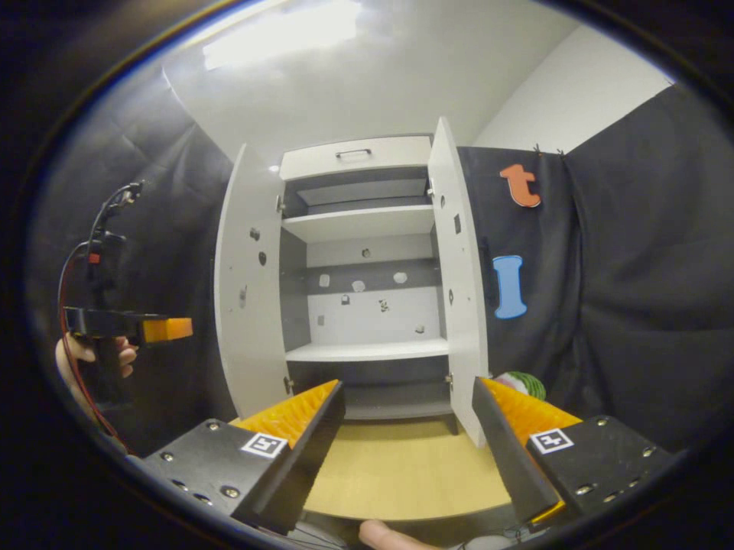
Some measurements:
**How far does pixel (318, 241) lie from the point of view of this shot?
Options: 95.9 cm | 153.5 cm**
95.9 cm

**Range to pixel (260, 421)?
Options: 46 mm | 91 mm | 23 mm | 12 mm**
91 mm

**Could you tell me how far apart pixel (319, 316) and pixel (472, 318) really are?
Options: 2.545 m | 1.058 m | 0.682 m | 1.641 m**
0.682 m

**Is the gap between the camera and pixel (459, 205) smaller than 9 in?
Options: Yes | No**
No

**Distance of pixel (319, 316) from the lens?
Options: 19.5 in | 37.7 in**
37.7 in

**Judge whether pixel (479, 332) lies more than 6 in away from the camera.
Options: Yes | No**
Yes

